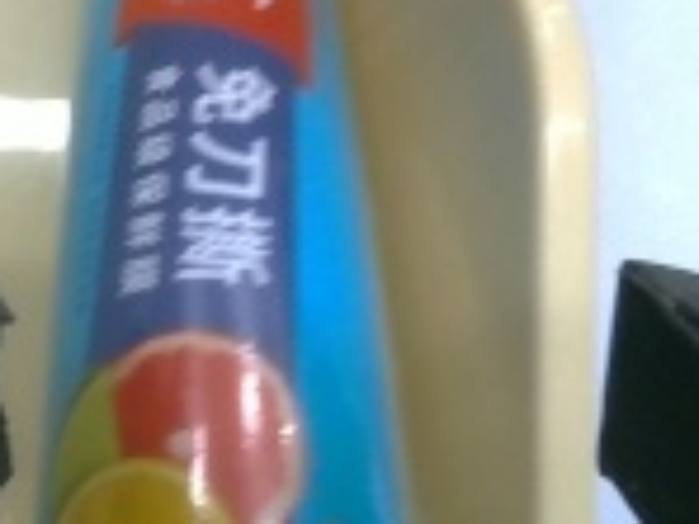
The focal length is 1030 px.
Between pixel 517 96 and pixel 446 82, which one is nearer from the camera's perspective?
pixel 517 96

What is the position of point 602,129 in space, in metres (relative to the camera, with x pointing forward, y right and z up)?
(0.344, 0.079, 0.042)

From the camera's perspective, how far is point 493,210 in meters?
0.182

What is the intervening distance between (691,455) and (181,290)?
7.7cm

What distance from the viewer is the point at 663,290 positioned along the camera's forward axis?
0.099 metres

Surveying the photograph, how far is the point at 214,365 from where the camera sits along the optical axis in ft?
0.460

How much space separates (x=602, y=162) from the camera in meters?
0.345

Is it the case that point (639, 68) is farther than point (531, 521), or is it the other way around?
point (639, 68)

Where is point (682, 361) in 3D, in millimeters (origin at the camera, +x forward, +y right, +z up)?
(93, 28, -9)

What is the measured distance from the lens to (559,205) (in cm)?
17.0

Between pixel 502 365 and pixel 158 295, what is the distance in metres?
0.063

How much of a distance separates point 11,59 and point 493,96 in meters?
0.173

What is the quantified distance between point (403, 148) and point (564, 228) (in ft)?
0.178

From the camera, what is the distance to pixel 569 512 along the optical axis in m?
0.169

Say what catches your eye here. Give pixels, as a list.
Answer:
- roll (205,413)

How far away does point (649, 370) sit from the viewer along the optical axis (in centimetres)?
9.8

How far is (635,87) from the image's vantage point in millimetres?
347
